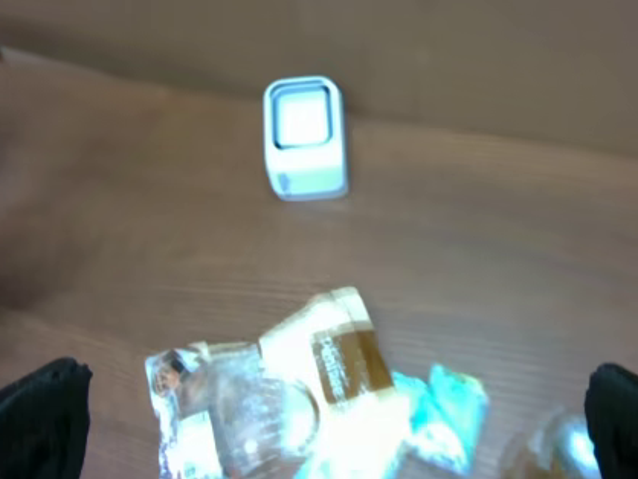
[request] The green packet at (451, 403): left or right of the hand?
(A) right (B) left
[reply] A
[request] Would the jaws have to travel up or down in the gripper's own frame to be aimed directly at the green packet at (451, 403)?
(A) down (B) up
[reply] A
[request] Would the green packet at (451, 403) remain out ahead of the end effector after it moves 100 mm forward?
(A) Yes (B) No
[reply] A
